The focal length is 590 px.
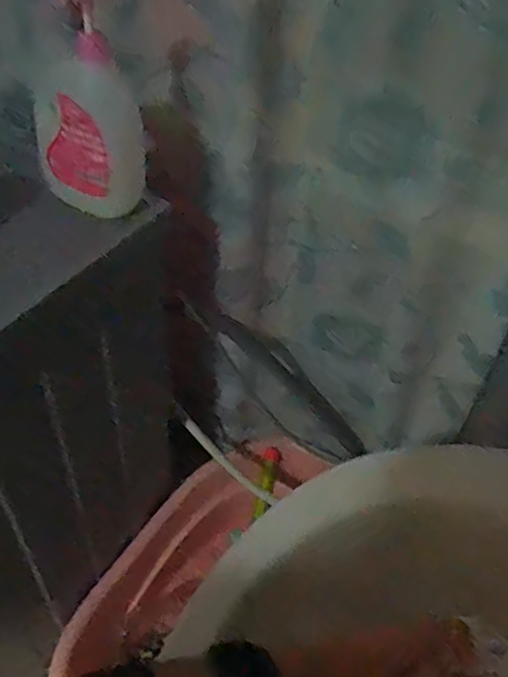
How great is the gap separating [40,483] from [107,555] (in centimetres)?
28.3

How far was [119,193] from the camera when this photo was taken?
72.4 centimetres

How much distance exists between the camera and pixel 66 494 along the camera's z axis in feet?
3.562

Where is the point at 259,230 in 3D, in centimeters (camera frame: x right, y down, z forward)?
(0.9, -17.3, 96.7)

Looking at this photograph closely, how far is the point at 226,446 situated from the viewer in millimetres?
1241

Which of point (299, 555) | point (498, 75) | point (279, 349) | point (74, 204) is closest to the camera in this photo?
point (299, 555)

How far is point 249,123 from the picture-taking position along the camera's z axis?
87.5 cm

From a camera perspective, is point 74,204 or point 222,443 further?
point 222,443

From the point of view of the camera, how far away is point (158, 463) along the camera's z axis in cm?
121.2

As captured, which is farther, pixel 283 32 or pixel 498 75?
pixel 283 32

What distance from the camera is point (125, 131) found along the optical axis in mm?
711

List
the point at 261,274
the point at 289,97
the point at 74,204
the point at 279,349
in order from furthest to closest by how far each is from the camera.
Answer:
the point at 279,349 → the point at 261,274 → the point at 289,97 → the point at 74,204

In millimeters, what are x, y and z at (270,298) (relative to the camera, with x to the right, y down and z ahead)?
(29, -70, 1067)

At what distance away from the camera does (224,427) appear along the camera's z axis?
4.021 ft

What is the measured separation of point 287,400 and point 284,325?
19.8 centimetres

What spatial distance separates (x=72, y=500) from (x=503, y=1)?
1008 millimetres

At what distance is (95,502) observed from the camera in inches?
45.77

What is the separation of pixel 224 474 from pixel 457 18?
93.4cm

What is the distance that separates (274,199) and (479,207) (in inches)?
12.61

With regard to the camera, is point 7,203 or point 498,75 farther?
point 7,203

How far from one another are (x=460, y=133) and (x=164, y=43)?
40.2cm

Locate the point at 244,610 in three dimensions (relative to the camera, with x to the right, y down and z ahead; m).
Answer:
(-0.008, 0.218, 0.464)

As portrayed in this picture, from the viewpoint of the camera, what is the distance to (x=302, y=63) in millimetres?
782
